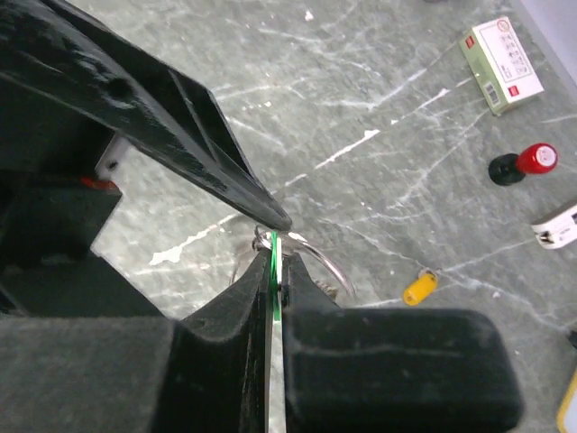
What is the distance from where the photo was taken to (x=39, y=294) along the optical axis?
146 mm

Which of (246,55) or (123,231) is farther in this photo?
(246,55)

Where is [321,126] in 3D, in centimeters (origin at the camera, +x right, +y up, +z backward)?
(3.3, 11.1, -45.4)

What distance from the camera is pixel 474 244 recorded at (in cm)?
45.6

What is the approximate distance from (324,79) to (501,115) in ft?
0.815

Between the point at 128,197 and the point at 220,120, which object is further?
the point at 128,197

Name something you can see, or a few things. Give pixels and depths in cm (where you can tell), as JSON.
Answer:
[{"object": "yellow key", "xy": [419, 289], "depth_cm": 43.8}, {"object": "thin silvery keyring", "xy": [330, 258]}, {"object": "red-and-black knob", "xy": [523, 162], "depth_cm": 41.3}, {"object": "white labelled box", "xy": [501, 50], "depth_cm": 44.9}, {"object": "flat green key", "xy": [274, 263], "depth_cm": 12.6}]

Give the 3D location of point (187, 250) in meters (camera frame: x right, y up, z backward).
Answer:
(-0.127, -0.043, -0.421)

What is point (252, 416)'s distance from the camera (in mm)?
76

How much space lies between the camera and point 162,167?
42.8 cm

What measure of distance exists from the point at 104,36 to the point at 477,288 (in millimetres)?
470

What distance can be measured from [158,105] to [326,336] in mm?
104

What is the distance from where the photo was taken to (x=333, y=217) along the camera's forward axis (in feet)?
1.451

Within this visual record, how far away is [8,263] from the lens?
0.144 metres

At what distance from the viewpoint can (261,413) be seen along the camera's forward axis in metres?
0.076

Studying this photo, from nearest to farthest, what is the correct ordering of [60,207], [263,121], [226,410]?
[226,410], [60,207], [263,121]

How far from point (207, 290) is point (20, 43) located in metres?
0.356

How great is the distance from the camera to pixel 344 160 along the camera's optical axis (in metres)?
0.452
